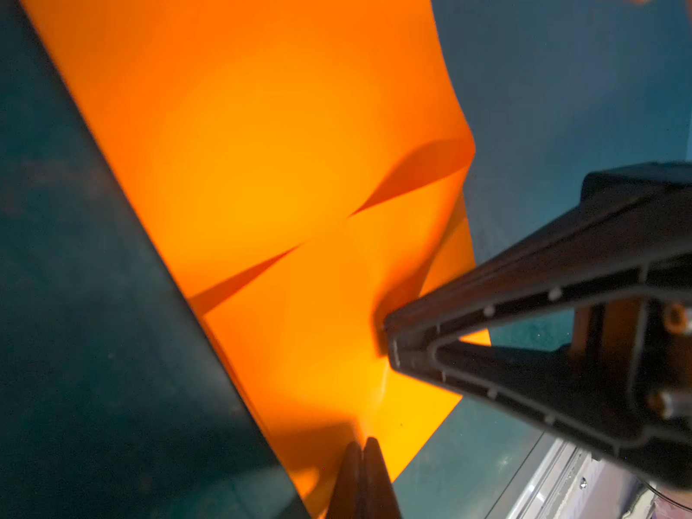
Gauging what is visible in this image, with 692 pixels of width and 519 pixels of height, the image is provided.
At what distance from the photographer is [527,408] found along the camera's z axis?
79 millimetres

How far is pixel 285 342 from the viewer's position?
0.076 m

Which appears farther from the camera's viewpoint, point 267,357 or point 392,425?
point 392,425

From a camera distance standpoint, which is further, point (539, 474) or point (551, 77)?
point (539, 474)

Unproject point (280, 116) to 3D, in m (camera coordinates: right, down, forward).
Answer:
(-0.014, -0.029, 0.067)

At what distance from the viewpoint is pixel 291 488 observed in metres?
0.082

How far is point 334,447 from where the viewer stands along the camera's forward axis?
0.088 m

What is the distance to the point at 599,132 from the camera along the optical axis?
0.610ft

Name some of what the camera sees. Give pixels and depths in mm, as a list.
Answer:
- paper (266, 180): 67 mm

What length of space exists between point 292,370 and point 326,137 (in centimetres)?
5.7

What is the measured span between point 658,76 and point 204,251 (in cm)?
38.8

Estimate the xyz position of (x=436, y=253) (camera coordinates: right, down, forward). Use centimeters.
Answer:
(3.3, -0.2, 10.4)

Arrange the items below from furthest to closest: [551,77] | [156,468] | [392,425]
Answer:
[551,77], [392,425], [156,468]

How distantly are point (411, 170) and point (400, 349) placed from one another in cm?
5.3

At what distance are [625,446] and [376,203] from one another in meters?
0.086

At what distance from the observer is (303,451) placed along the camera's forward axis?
82 millimetres

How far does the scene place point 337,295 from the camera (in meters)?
0.083

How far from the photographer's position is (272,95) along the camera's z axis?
66 mm
